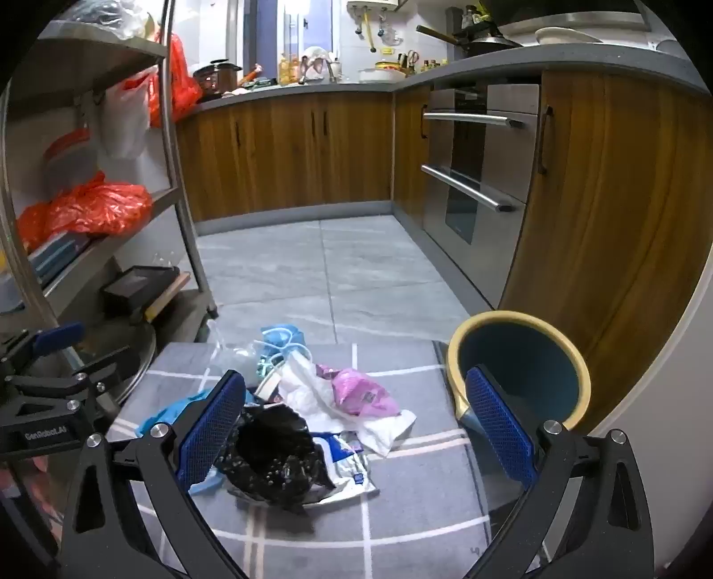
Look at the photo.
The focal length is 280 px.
Which one's nearer, point <358, 332> or point <345, 59>? Answer: point <358, 332>
Which one's nearer, point <297, 273> or point <227, 184>? Answer: point <297, 273>
Which one's nearer, point <286, 422> or point <149, 303>? Answer: point <286, 422>
Estimate the camera's range to point <294, 289>. Report lengths in cm. Just the number. Answer: 100.4
Next, the distance between point <286, 422> and point <227, 184>. Report lengths in cm. Just the number. Answer: 147.5
Point <297, 273> from point <345, 59>, distance? Report lengths in cm. Just the number. Answer: 160.0
